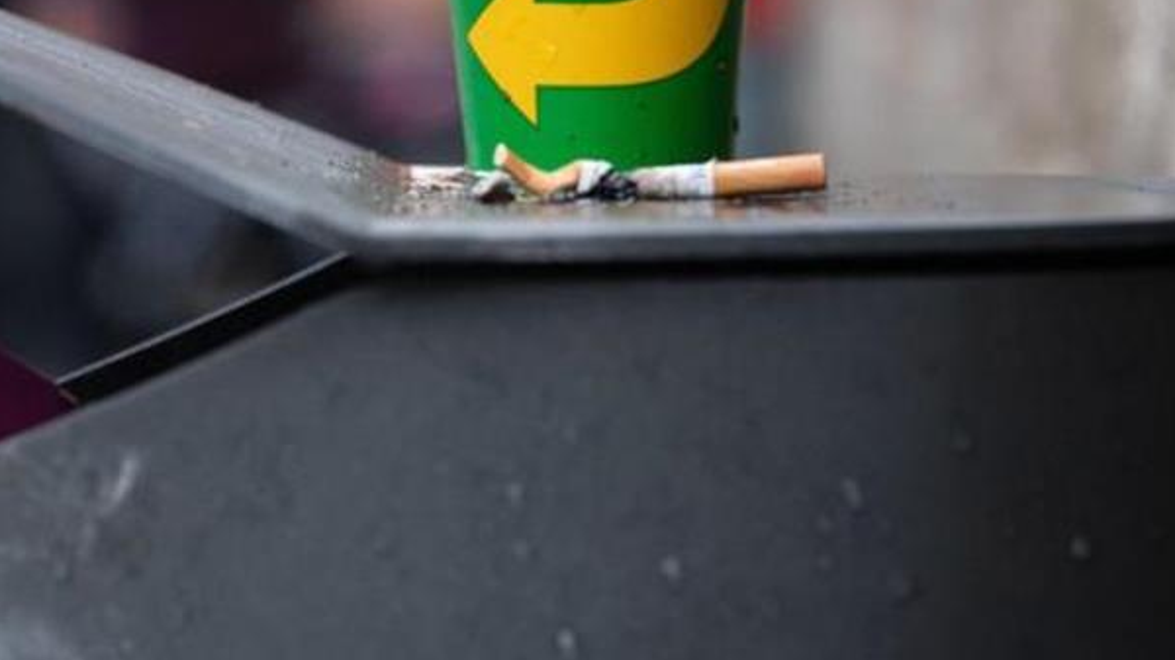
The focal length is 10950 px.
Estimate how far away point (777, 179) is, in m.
2.434
